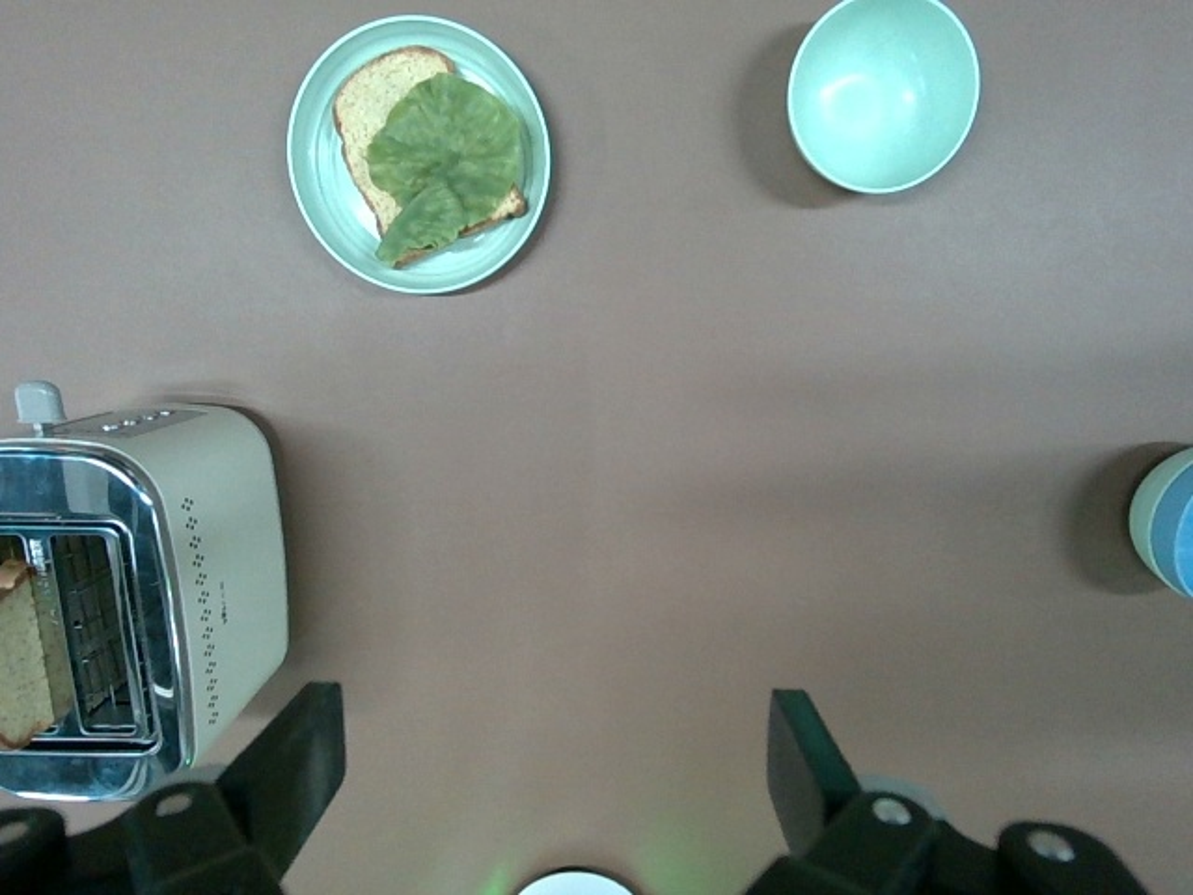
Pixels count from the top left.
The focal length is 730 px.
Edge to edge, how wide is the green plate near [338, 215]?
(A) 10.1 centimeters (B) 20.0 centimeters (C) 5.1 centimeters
(B)
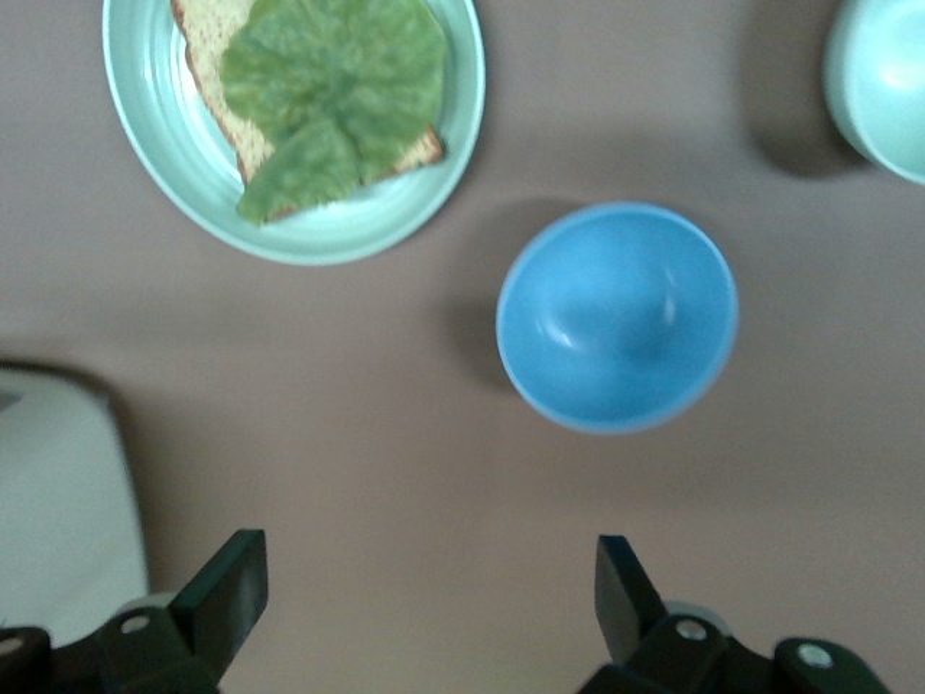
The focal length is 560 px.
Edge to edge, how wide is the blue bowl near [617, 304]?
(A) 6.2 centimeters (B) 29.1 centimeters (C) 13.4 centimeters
(C)
